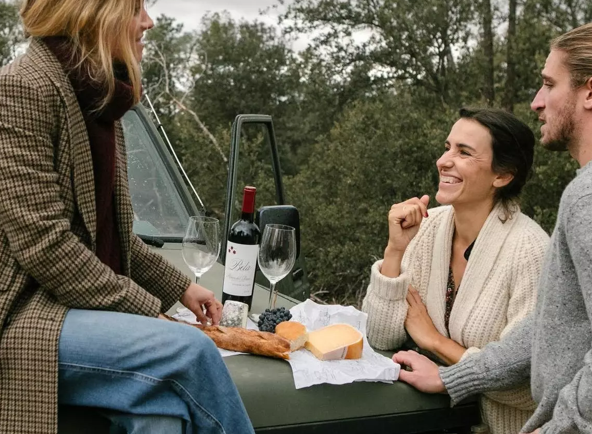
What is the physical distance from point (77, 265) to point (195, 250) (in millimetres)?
767

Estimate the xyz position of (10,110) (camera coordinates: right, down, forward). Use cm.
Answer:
(-70, -26, 197)

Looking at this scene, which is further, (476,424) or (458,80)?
(458,80)

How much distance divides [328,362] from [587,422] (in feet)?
2.54

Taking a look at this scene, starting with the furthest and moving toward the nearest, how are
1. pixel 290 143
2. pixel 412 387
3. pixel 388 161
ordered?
pixel 290 143, pixel 388 161, pixel 412 387

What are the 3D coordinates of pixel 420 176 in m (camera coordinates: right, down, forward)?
(1.69, -0.55, 10.80)

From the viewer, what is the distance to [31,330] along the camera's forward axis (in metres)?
1.93

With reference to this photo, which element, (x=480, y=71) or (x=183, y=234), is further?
(x=480, y=71)

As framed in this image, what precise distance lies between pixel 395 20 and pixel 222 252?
9.18m

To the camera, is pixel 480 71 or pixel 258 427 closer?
pixel 258 427

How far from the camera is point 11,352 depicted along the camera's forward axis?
193cm

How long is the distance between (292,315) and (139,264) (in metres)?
0.59

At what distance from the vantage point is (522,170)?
9.97ft

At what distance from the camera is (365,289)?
401 inches

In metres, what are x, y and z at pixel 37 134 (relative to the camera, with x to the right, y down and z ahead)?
(-0.64, -0.20, 1.98)

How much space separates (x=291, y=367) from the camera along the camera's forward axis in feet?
7.54

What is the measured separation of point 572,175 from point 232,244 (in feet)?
25.0

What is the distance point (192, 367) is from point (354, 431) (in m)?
0.60

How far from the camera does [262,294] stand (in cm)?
324

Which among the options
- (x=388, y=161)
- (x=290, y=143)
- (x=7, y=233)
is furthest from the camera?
(x=290, y=143)

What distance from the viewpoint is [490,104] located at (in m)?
11.4

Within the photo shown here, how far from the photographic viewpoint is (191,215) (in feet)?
11.5

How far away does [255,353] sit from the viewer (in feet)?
7.79
